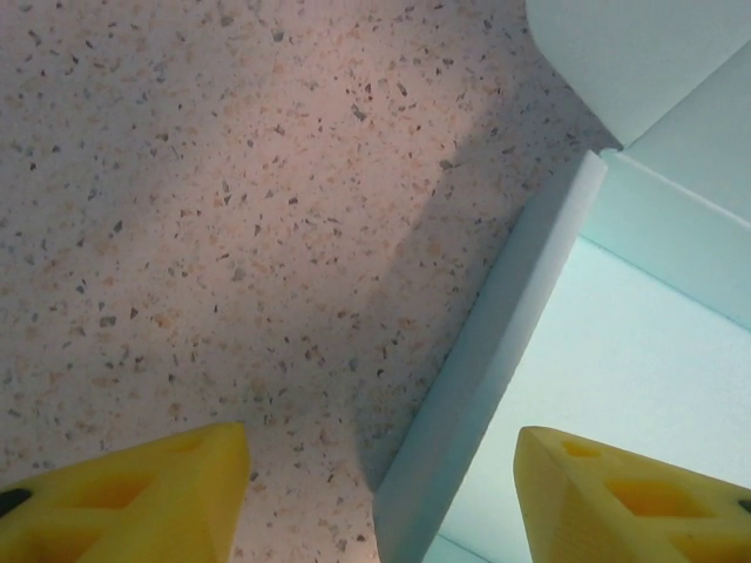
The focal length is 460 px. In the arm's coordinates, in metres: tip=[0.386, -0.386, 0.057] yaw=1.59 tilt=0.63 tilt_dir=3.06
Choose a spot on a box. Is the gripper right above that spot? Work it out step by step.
Box: at (606, 333)
Going straight down, the gripper lands at: (372, 419)
Gap right in the image ≈ 0.071 m
Gap up in the image ≈ 0.025 m
Image right, in the arm's axes = (cos(yaw), sin(yaw)) = (cos(1.59), sin(1.59)) = (-0.019, 1.000)
Image up, in the arm's axes = (-sin(yaw), cos(yaw)) = (-1.000, -0.019)
Move = gap right × image right + gap up × image up = 0.071 × (-0.019, 1.000) + 0.025 × (-1.000, -0.019) = (-0.026, 0.071) m
Goal = tip + move = (0.386, -0.386) + (-0.026, 0.071) = (0.360, -0.315) m
Distance to move = √((-0.026)² + 0.071²) = 0.076 m
Lined up (within 0.02 m)? 0.076 ≥ 0.02, so no
